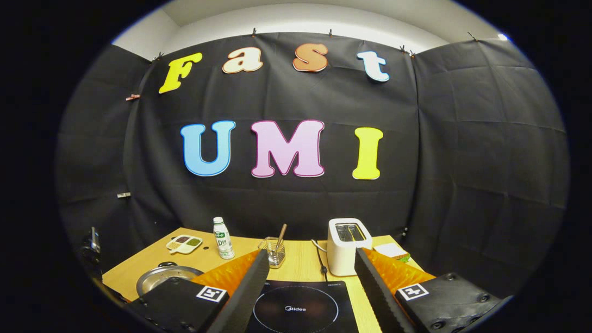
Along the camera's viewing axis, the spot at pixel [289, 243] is 755 mm out.
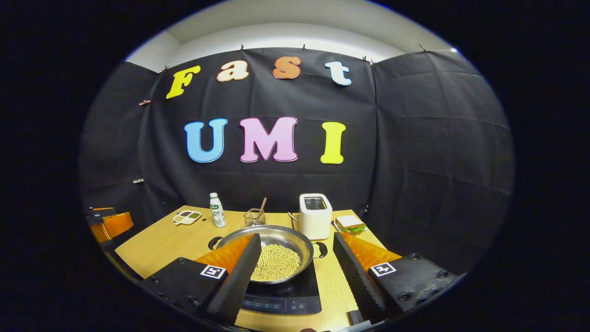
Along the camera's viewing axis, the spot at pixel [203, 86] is 759 mm out.
